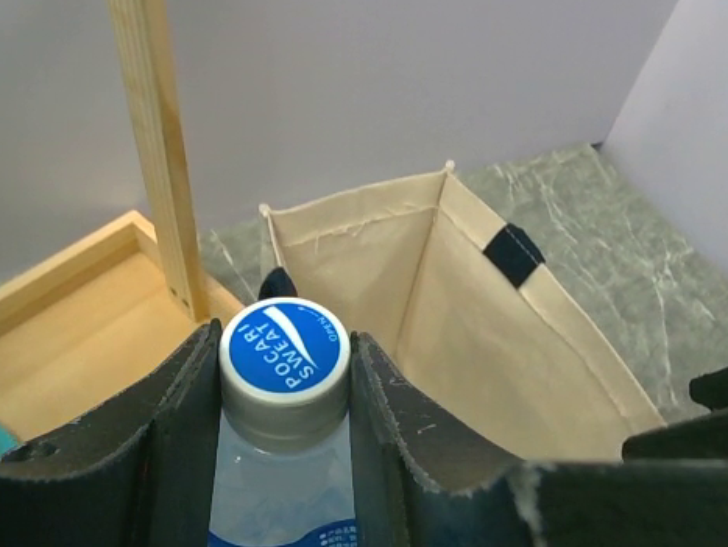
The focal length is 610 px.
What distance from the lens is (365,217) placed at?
44.0 cm

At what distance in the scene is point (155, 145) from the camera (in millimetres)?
458

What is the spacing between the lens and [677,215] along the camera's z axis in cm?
86.1

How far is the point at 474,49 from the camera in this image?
0.695m

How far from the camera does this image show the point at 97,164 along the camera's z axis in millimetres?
596

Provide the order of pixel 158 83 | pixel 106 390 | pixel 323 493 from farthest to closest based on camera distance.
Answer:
pixel 106 390
pixel 158 83
pixel 323 493

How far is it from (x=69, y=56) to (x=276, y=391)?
49.3cm

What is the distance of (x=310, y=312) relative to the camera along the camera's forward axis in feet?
0.452

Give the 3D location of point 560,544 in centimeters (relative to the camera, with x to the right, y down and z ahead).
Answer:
(1.0, 1.4, 3.3)

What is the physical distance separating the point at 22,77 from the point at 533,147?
656 millimetres

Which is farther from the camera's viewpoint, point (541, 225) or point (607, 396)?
point (541, 225)

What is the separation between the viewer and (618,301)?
2.411 ft

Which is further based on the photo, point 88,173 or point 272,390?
point 88,173

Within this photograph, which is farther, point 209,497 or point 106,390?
point 106,390

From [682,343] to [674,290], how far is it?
7.7 centimetres

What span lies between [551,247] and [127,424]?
0.746 meters

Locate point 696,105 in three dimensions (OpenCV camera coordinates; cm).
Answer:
(41.5, -21.1, 79.3)

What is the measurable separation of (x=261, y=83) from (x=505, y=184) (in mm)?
384

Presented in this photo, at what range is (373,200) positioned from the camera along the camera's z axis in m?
0.434

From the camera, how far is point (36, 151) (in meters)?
0.556

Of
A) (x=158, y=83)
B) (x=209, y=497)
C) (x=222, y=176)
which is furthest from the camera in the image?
(x=222, y=176)

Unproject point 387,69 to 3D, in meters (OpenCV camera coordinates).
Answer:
(0.025, -0.221, 0.663)
